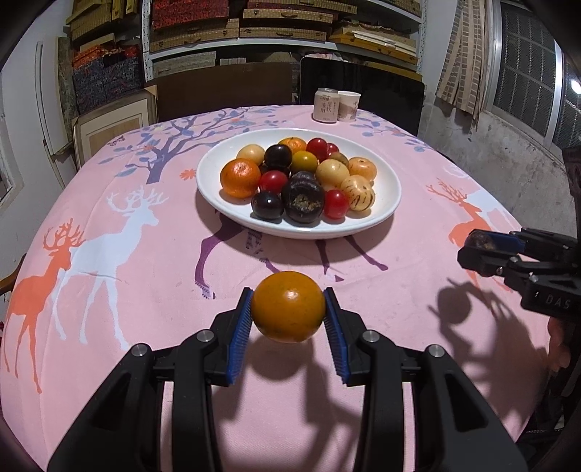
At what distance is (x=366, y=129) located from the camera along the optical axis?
0.51 m

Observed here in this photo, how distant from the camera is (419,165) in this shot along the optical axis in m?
0.38

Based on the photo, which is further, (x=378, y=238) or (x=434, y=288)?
(x=378, y=238)

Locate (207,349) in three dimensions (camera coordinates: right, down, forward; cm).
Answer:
(-2.9, 4.0, 7.0)

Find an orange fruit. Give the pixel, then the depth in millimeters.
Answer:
(288, 307), 97 millimeters

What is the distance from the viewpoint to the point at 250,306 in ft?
0.35

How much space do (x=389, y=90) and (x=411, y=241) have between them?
1519 mm

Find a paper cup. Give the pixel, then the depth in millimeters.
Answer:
(349, 105), 506 millimeters

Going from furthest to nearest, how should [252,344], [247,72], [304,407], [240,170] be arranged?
[247,72] > [240,170] > [252,344] > [304,407]

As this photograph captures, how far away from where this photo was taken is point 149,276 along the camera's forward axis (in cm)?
17.6

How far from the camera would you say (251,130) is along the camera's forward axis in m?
0.45

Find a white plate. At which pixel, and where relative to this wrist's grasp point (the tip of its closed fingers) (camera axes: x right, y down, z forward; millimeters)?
(389, 188), offset (130, -100, 129)

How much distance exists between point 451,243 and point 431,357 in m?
0.23

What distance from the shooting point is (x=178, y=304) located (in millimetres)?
162

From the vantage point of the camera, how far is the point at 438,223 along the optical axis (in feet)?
0.83

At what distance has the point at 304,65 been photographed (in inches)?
39.42

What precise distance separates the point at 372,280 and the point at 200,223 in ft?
0.61

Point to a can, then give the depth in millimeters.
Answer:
[325,105], 486 millimeters

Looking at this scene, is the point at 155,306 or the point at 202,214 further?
the point at 202,214

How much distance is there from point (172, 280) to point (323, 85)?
1380 mm

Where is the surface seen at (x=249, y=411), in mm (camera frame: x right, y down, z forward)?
(-24, 110, 111)
